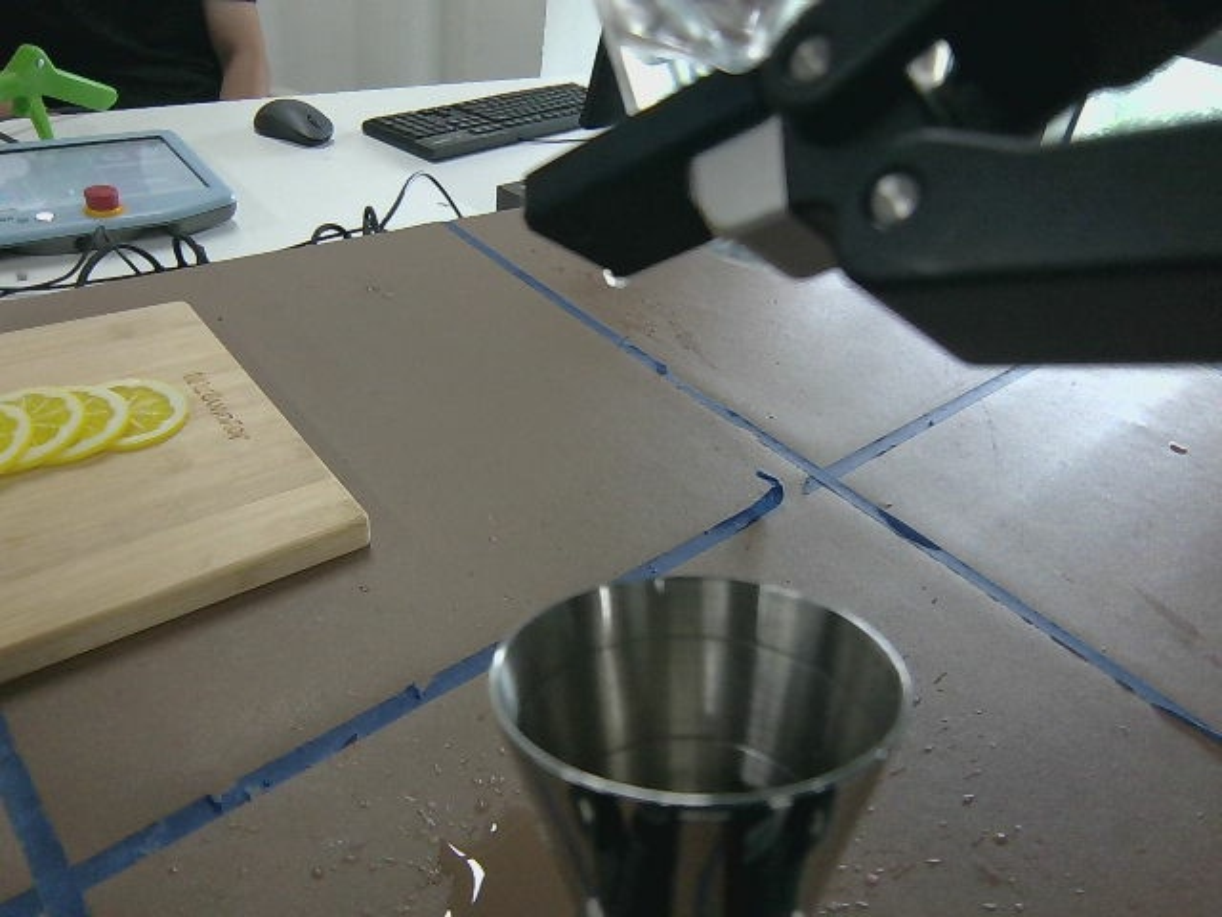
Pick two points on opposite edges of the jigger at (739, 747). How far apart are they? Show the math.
True span ≈ 5.0 cm
Endpoints: (514, 747), (892, 747)
Apparent span = 892 - 514 = 378 px
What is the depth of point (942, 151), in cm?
8.6
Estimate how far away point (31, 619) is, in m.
0.33
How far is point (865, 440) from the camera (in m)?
0.55
